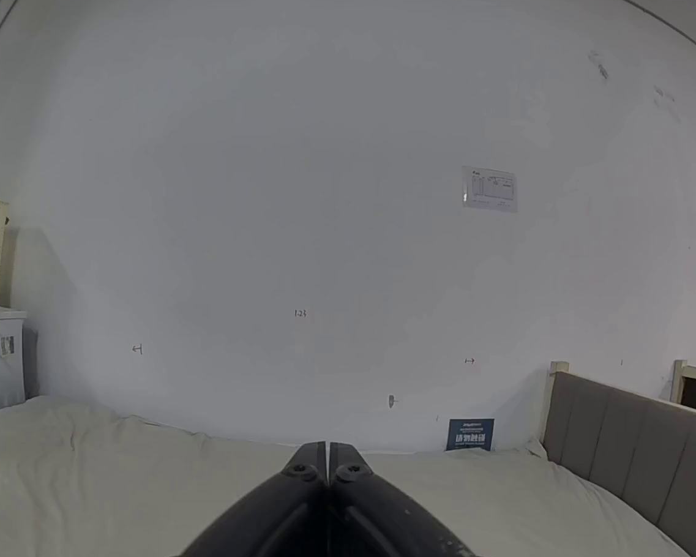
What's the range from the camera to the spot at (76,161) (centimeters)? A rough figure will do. 125cm, roughly.
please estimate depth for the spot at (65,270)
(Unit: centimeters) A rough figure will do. 121cm.
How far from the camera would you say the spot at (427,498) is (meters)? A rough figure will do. 0.77m, roughly.
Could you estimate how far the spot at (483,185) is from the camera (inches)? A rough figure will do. Its depth is about 49in.
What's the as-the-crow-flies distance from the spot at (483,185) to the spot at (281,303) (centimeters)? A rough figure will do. approx 87cm
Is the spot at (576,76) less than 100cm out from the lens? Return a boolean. false
